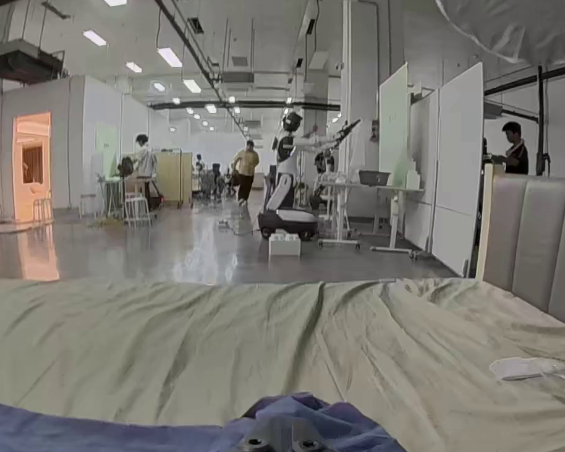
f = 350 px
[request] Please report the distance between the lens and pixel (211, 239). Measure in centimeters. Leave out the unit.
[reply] 433.3
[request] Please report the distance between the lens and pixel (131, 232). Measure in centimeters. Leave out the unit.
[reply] 478.7
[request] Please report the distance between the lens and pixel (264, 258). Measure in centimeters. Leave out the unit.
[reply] 343.1
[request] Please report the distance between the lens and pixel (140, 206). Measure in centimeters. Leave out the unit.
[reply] 547.1
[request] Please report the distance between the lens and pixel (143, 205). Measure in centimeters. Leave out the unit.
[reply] 549.5
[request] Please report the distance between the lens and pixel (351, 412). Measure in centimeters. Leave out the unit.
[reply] 38.6
